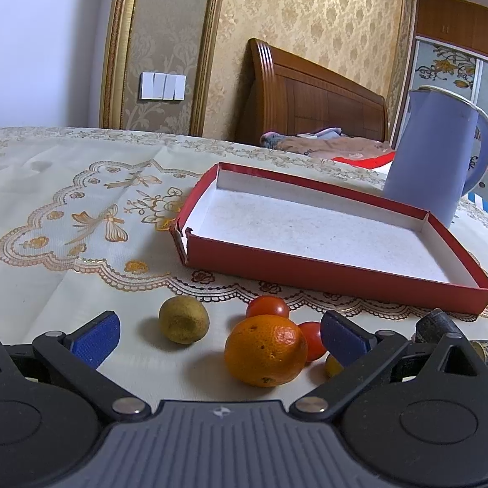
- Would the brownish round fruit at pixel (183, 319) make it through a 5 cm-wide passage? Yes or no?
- yes
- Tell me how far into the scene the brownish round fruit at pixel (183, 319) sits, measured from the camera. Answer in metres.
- 0.17 m
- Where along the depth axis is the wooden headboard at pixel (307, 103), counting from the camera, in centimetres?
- 142 cm
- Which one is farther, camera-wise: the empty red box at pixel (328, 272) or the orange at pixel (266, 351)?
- the empty red box
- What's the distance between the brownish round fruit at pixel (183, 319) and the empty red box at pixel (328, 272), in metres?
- 0.12 m
